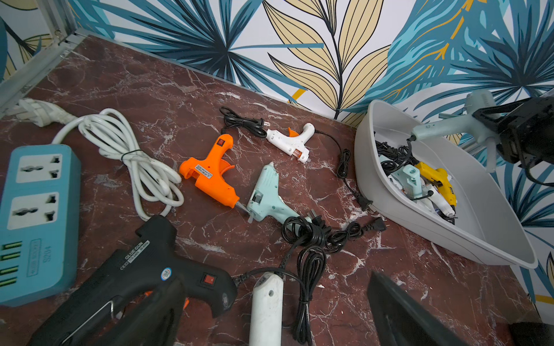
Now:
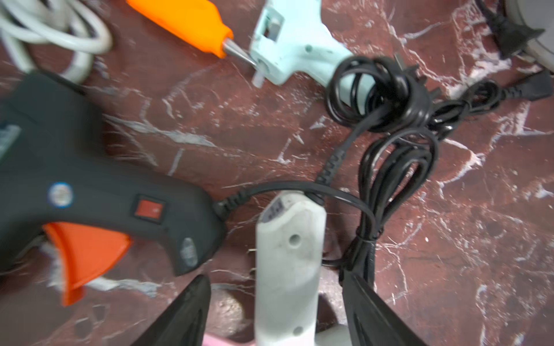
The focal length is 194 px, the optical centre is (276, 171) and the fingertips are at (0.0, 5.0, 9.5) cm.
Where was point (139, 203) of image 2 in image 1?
[205, 276]
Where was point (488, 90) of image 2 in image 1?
[358, 226]
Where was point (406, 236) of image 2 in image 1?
[330, 310]
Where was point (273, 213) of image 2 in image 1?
[261, 282]
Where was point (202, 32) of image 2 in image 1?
[227, 199]
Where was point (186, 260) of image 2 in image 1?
[224, 304]
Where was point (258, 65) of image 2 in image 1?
[250, 212]
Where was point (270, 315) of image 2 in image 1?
[259, 337]
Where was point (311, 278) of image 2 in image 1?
[278, 314]
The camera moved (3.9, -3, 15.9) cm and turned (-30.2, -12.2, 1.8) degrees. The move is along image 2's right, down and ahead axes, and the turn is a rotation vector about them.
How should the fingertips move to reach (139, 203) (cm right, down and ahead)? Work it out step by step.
Match in image 1: (205, 276)
Lens distortion: small
Without the rotation = (205, 276) rotated by (30.2, 12.2, -1.8) degrees = (257, 164)
Disparity in x = 257 - 139 = 118 px
Pixels from centre = 257 - 276 = -19 px
Depth = (focal length * move right - pixels from centre * move ahead) / disparity = (194 * 3.9 - (-19) * 15.9) / 118 = (756.6 - (-302.1)) / 118 = 1058.7 / 118 = 9.0 cm
Right of the camera = (x - centre x) * depth / focal length = (139 - 276) * 9.0 / 194 = -6.4 cm
Down from the camera = (y - centre y) * depth / focal length = (203 - 171) * 9.0 / 194 = 1.5 cm
From the fingertips = (right, down, depth) - fingertips = (-6.4, 1.5, 9.0) - (0.0, 5.0, 9.5) = (-6.4, -3.5, -0.5) cm
Between the fingers? no
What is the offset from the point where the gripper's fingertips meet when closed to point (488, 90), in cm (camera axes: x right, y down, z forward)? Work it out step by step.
Match in image 1: (358, 226)
Lens distortion: small
Without the rotation = (358, 226) rotated by (30.2, 12.2, -1.8) degrees = (413, 117)
Disparity in x = 413 - 488 = -75 px
Pixels from centre = 413 - 276 = 137 px
Depth = (focal length * move right - pixels from centre * move ahead) / disparity = (194 * 3.9 - 137 * 15.9) / (-75) = (756.6 - 2178.3) / (-75) = -1421.7 / (-75) = 19.0 cm
Right of the camera ≈ 20.8 cm
Down from the camera ≈ -7.5 cm
From the fingertips = (right, down, depth) - fingertips = (20.8, -7.5, 19.0) - (0.0, 5.0, 9.5) = (20.8, -12.5, 9.5) cm
Between the fingers? no
